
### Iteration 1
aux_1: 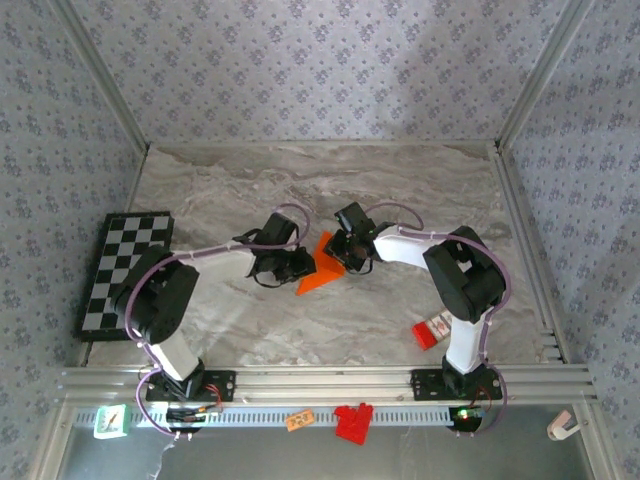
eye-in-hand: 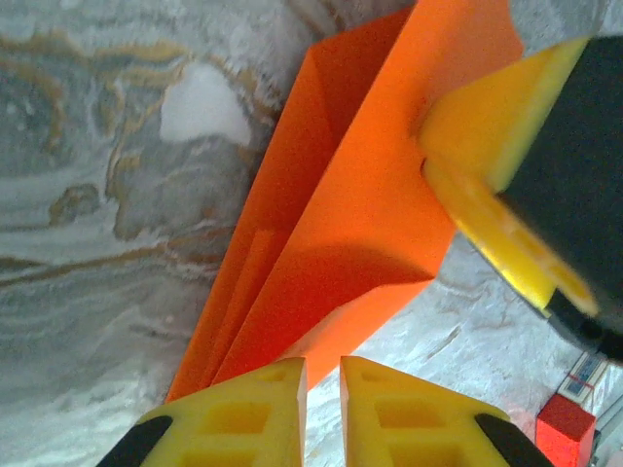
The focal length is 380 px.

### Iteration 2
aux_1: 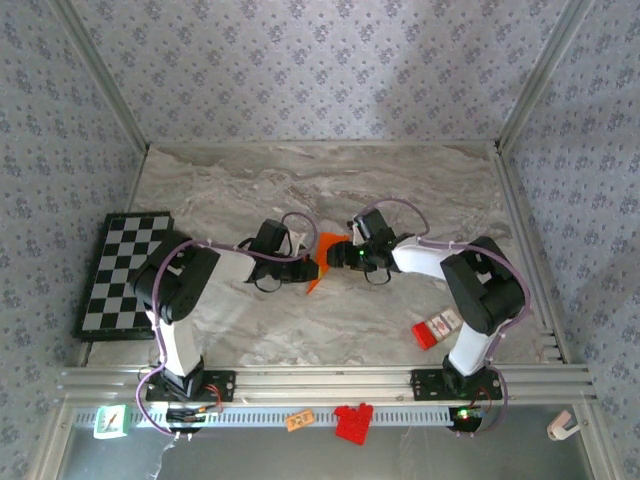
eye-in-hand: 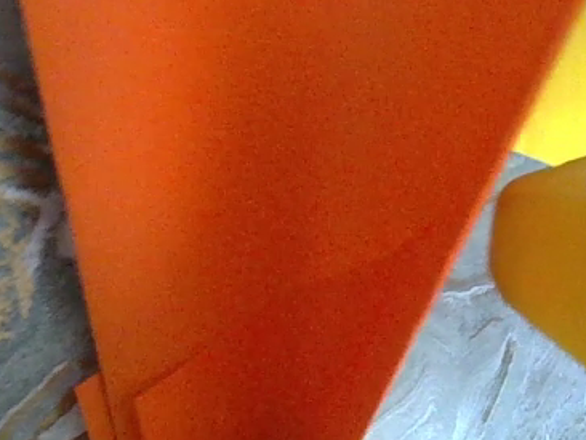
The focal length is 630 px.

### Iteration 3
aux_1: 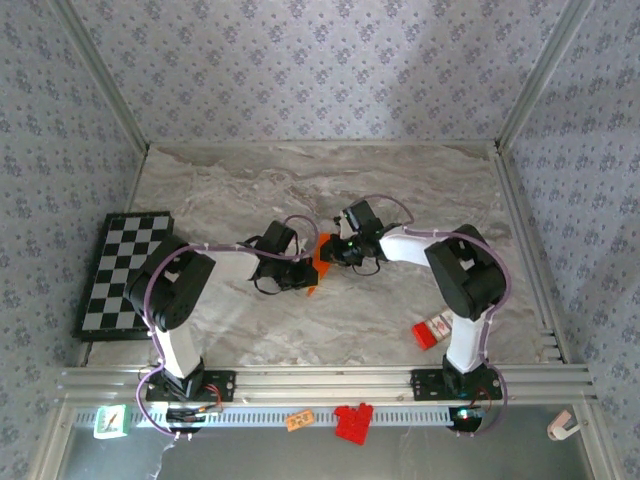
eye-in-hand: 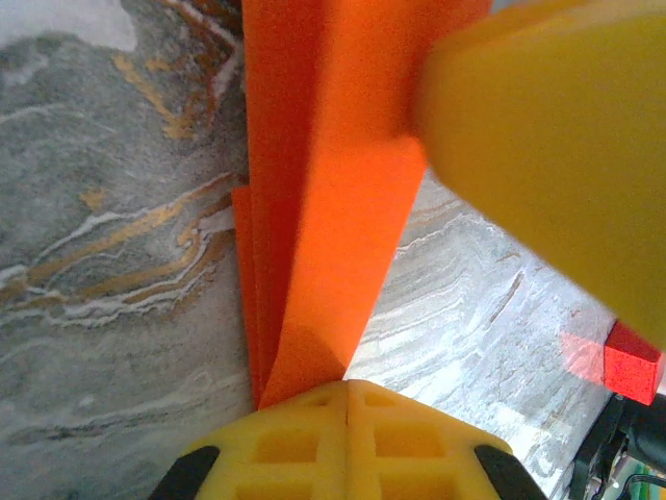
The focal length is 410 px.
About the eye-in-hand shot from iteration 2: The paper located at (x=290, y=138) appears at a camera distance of 76 millimeters.
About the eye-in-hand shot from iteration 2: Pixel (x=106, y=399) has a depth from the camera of 74 millimeters.
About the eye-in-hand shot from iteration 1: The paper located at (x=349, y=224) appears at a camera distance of 105 millimeters.
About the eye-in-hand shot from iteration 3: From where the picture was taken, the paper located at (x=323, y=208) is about 67 millimeters away.
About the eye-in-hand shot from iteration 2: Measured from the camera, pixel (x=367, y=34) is 73 millimeters away.
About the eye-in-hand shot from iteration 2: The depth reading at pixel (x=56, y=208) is 72 millimeters.
